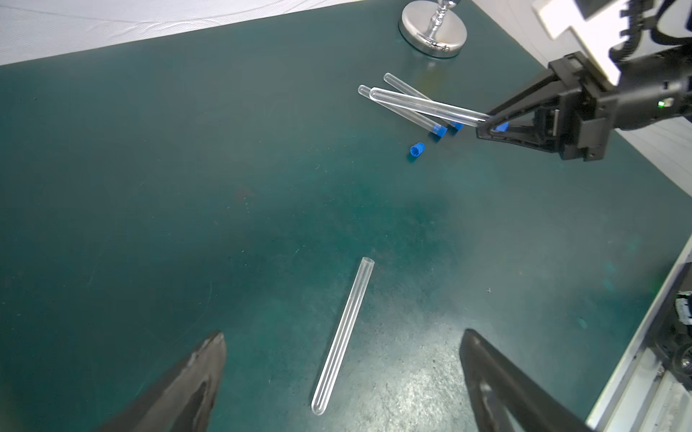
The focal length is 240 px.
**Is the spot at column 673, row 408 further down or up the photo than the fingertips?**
down

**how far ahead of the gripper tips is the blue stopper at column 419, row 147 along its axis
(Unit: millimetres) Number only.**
312

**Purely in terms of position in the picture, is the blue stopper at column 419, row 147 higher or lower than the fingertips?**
higher

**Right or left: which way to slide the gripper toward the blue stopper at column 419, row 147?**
right

